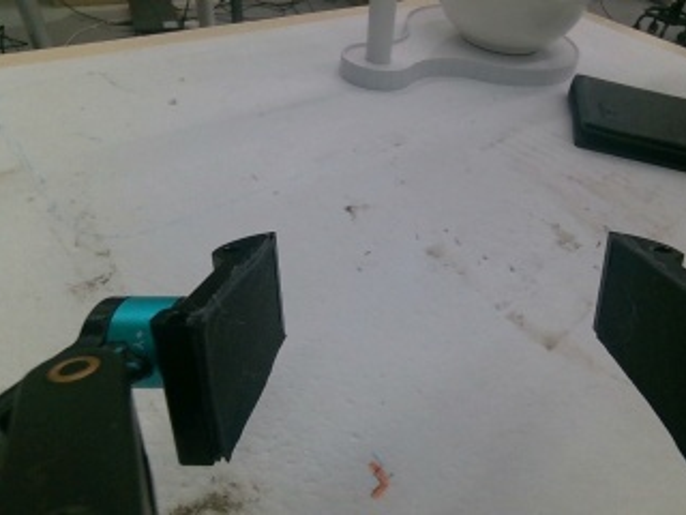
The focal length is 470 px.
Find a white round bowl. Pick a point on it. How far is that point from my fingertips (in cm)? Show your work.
Where the fingertips would meet: pixel (440, 265), depth ≈ 11.2 cm
White round bowl: pixel (506, 26), depth ≈ 38.2 cm
Forward = object depth - fingertip depth = 38.2 - 11.2 = 27.0 cm
Right of the fingertips ≈ 7.9 cm
Down from the fingertips ≈ -19.2 cm
Straight-line distance = sqrt(forward^2 + right^2 + down^2) = sqrt(27.0^2 + 7.9^2 + (-19.2)^2) = 34.1 cm
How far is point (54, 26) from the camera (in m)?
1.89
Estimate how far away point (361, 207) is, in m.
0.25
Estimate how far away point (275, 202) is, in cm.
24.3
